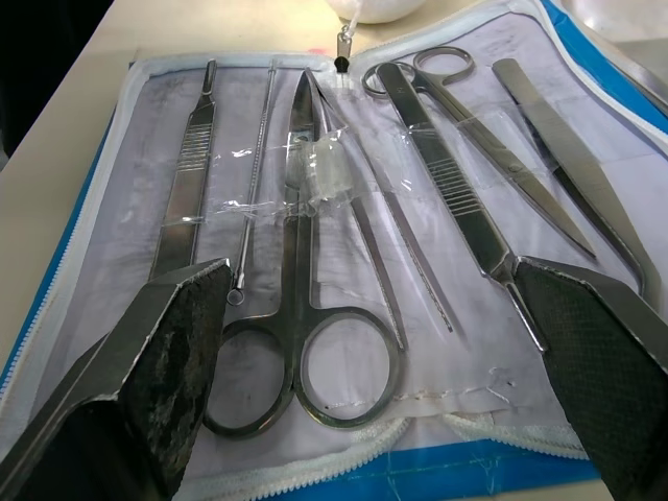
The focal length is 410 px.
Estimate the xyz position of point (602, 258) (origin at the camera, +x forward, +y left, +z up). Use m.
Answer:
(0.095, -0.063, -0.003)

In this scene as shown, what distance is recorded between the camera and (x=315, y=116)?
0.452ft

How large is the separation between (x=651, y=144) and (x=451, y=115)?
2.26 inches

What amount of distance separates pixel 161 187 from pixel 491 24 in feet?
0.479

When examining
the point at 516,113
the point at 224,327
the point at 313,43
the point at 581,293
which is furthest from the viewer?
the point at 313,43

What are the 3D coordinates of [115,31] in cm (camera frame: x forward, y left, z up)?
(20.6, 11.3, 11.0)

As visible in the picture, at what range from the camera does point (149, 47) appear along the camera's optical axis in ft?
0.619

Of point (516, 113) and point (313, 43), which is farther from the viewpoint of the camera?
point (313, 43)

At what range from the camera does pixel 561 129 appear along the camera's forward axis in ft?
0.407

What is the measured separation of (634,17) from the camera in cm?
16.7

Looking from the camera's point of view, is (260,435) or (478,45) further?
(478,45)

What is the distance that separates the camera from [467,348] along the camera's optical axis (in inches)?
3.43

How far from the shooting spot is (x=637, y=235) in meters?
0.098

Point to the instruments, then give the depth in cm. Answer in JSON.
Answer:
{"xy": [303, 242], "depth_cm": 10.8}

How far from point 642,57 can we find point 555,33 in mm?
31

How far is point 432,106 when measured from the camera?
0.138 metres

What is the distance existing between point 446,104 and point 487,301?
0.075 m

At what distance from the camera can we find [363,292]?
3.96 inches
